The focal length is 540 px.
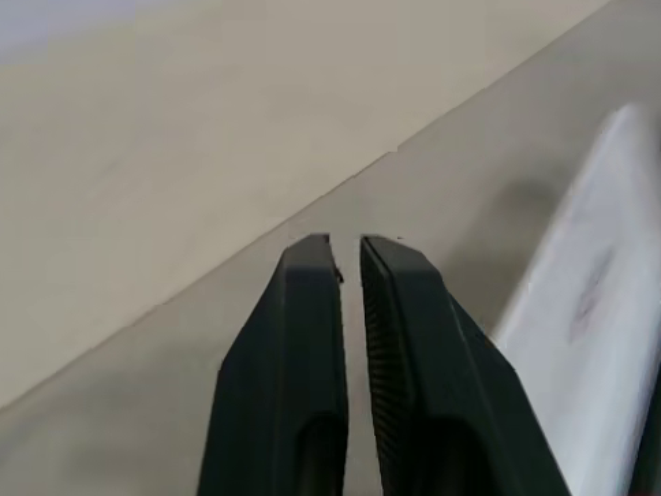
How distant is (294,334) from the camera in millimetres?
68

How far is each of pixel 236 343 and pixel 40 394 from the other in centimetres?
23.7

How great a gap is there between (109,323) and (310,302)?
0.252 metres

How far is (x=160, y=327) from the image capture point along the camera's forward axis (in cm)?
29.0

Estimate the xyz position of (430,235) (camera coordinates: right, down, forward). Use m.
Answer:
(0.061, -0.008, 0.332)

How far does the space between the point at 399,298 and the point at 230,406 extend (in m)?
0.026

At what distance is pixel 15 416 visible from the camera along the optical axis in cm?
25.0

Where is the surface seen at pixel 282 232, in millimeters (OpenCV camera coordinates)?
(-31, -10, 346)

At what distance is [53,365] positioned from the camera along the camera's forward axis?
0.272 m

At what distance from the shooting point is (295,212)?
358mm

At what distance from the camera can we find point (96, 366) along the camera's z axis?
27.1 centimetres

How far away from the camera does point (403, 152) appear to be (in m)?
0.404

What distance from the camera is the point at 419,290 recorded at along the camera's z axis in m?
0.074

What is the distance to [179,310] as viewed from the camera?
0.299 metres

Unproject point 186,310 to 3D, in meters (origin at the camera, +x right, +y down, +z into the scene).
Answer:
(-0.080, 0.035, 0.298)
